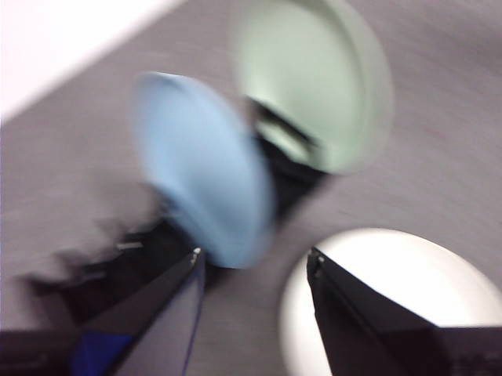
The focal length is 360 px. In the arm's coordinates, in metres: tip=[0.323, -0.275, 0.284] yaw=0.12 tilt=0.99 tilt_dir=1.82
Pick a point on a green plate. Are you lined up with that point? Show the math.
Green plate: at (314, 77)
Going straight down, the gripper lands at: (312, 374)
Error right in the image ~ 0.039 m
Error up in the image ~ 0.292 m
Image right, in the arm's axes = (cos(yaw), sin(yaw)) = (cos(0.12), sin(0.12)) = (0.993, 0.120)
Image up, in the arm's axes = (-sin(yaw), cos(yaw)) = (-0.120, 0.993)
Move = error right * image right + error up * image up = 0.039 * (0.993, 0.120) + 0.292 * (-0.120, 0.993) = (0.004, 0.295) m
New position = tip + move = (0.323, -0.275) + (0.004, 0.295) = (0.327, 0.020) m
Length of the move = sqrt(0.004**2 + 0.295**2) = 0.295 m
Lined up (within 0.02 m)? 0.295 >= 0.02, so no
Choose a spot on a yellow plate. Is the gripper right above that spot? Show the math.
Yellow plate: at (416, 274)
Going straight down, the gripper lands at: (312, 374)
Error right in the image ~ 0.118 m
Error up in the image ~ 0.087 m
Image right, in the arm's axes = (cos(yaw), sin(yaw)) = (cos(0.12), sin(0.12)) = (0.993, 0.120)
Image up, in the arm's axes = (-sin(yaw), cos(yaw)) = (-0.120, 0.993)
Move = error right * image right + error up * image up = 0.118 * (0.993, 0.120) + 0.087 * (-0.120, 0.993) = (0.107, 0.101) m
New position = tip + move = (0.323, -0.275) + (0.107, 0.101) = (0.430, -0.174) m
Length of the move = sqrt(0.107**2 + 0.101**2) = 0.147 m
Lined up (within 0.02 m)? 0.147 >= 0.02, so no
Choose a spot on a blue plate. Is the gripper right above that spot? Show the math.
Blue plate: at (205, 165)
Going straight down, the gripper lands at: (312, 374)
Error right in the image ~ -0.095 m
Error up in the image ~ 0.204 m
Image right, in the arm's axes = (cos(yaw), sin(yaw)) = (cos(0.12), sin(0.12)) = (0.993, 0.120)
Image up, in the arm's axes = (-sin(yaw), cos(yaw)) = (-0.120, 0.993)
Move = error right * image right + error up * image up = -0.095 * (0.993, 0.120) + 0.204 * (-0.120, 0.993) = (-0.119, 0.191) m
New position = tip + move = (0.323, -0.275) + (-0.119, 0.191) = (0.204, -0.084) m
Length of the move = sqrt((-0.119)**2 + 0.191**2) = 0.225 m
Lined up (within 0.02 m)? 0.225 >= 0.02, so no
